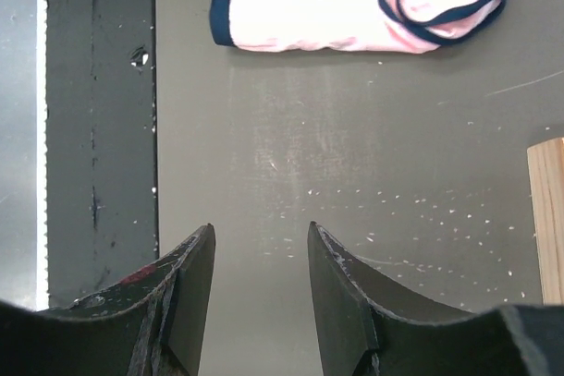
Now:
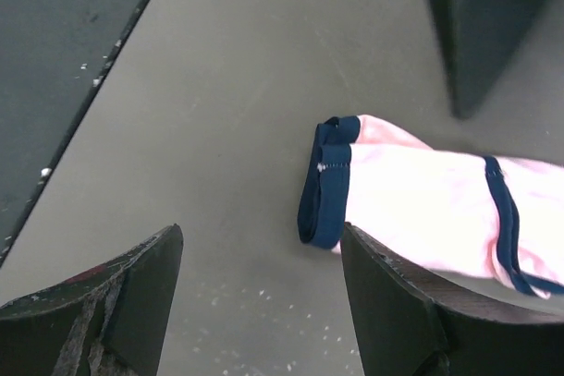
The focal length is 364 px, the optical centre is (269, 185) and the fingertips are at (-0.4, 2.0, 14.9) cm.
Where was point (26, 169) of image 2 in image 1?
[145, 193]
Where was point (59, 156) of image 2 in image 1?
[156, 177]
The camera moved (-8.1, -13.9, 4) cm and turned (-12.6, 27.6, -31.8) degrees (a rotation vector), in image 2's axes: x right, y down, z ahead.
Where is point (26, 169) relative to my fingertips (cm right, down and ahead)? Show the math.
Match in image 1: (145, 193)
Lens distortion: small
With the camera's turn undone = (145, 193) rotated by (12.6, -27.6, 31.8) degrees = (-65, -55)
Shift in y = -55 - 169 = -224 px
Pixels from centre = -55 - 185 = -240 px
Depth = (focal length · move down - pixels from centre · move ahead) / shift = (364 · (-13.9) - (-240) · 4) / (-224) = (-5059.6 - (-960)) / (-224) = -4099.6 / (-224) = 18.3 cm
Right of the camera ≈ -12.4 cm
Down from the camera ≈ -0.8 cm
Offset = (right, down, depth) - fingertips = (-12.4, -0.8, 18.3) - (-0.4, 2.0, 14.9) = (-12.0, -2.8, 3.4) cm
Would closing now pinch that exact spot? no
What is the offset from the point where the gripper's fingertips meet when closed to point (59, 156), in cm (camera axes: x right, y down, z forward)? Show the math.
Match in image 1: (156, 177)
Lens distortion: small
With the camera's turn undone = (156, 177) rotated by (12.6, -27.6, 31.8) degrees = (-36, -63)
Shift in y = -63 - 156 = -219 px
Pixels from centre = -63 - 185 = -248 px
Depth = (focal length · move down - pixels from centre · move ahead) / shift = (364 · (-13.9) - (-248) · 4) / (-219) = (-5059.6 - (-992)) / (-219) = -4067.6 / (-219) = 18.6 cm
Right of the camera ≈ -10.9 cm
Down from the camera ≈ -1.5 cm
Offset = (right, down, depth) - fingertips = (-10.9, -1.5, 18.6) - (-0.4, 2.0, 14.9) = (-10.5, -3.5, 3.7) cm
Would closing now pinch that exact spot? no
